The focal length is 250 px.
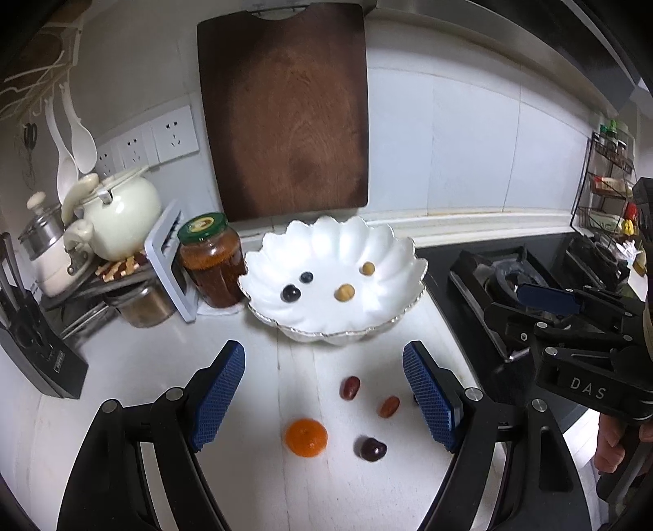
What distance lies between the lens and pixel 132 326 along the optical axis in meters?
0.385

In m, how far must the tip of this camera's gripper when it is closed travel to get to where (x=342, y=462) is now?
0.190

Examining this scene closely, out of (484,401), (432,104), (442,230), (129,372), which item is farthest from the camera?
(442,230)

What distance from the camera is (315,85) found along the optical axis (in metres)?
0.311

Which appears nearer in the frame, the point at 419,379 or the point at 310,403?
the point at 419,379

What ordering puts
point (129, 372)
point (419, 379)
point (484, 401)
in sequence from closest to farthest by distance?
point (484, 401) → point (419, 379) → point (129, 372)

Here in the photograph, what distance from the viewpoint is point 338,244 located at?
489 millimetres

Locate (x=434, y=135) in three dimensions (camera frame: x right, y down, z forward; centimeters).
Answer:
(22.2, -28.1, 40.6)

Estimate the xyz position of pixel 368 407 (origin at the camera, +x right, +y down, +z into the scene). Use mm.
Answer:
(54, 156, 270)

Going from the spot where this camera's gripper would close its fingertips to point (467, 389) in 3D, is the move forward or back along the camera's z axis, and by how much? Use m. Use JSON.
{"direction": "back", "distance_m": 0.057}

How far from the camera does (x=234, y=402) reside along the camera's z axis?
0.282 metres

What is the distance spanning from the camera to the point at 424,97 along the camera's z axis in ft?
1.161

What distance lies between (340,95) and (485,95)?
33.0 centimetres

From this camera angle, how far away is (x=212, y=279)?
0.358 meters

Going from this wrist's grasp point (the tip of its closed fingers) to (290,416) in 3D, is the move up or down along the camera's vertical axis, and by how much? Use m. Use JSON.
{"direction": "down", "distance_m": 0.132}

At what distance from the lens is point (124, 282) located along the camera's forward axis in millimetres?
292

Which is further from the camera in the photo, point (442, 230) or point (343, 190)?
point (442, 230)

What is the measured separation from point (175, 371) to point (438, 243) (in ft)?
1.857

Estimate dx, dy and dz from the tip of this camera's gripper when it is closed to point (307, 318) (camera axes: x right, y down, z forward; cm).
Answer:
(-2.4, 2.7, 24.1)

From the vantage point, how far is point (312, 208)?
44.8 cm

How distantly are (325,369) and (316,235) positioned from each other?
0.266 meters

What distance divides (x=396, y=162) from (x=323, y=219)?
0.187m

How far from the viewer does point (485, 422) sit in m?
0.056

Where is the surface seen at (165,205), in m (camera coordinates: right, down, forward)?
(-0.320, -0.146, 0.423)

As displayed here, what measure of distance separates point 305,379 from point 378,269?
23.4cm

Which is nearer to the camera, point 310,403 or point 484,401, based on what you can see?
point 484,401

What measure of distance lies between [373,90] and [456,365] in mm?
461
